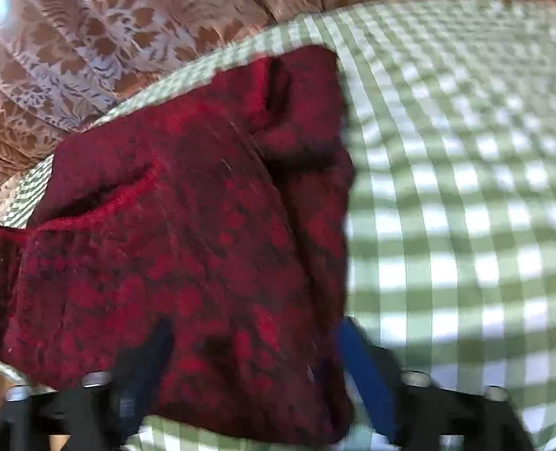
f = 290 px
estimated depth of the spot at pixel (264,138) - 17.4 centimeters
the spot at pixel (80,327) z-depth - 16.0 centimeters
larger camera distance the spot at pixel (304,180) or the spot at pixel (147,325) - the spot at pixel (304,180)
lens-to-spot at pixel (13,194) distance - 68.3 centimeters
the spot at pixel (346,332) observed depth - 9.9 centimeters
the spot at pixel (264,138)–the spot at pixel (346,332) distance - 12.3 centimeters
the spot at pixel (468,160) range from camera - 15.6 centimeters
